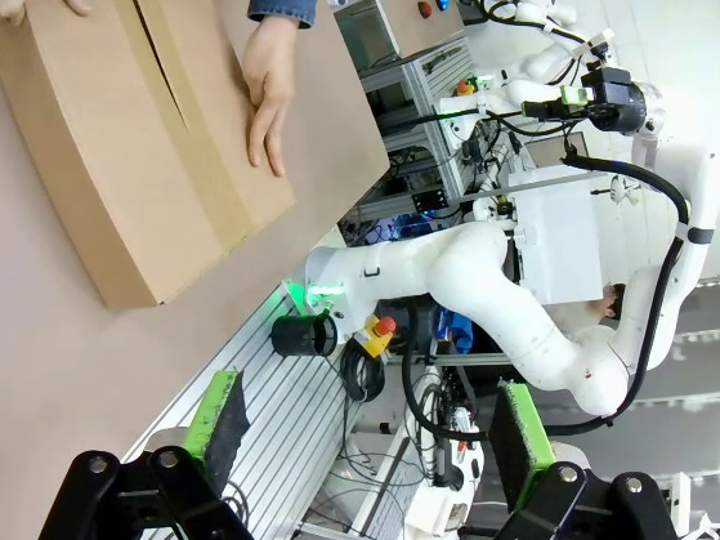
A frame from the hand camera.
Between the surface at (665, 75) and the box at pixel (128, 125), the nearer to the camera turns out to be the box at pixel (128, 125).
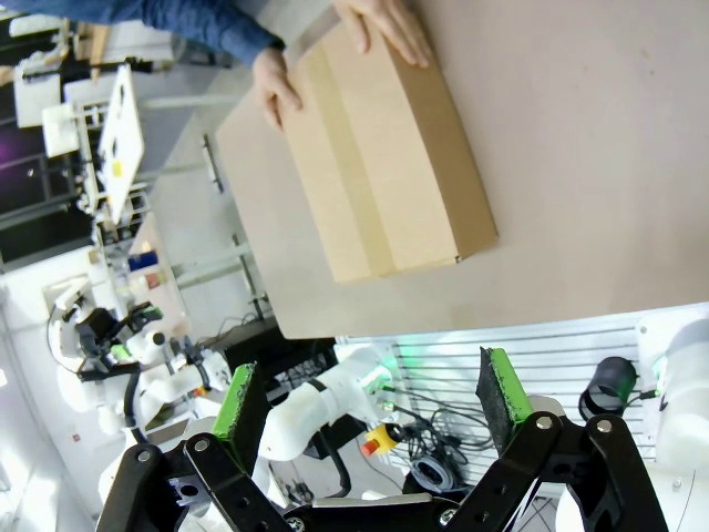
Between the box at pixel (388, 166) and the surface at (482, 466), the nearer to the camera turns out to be the box at pixel (388, 166).
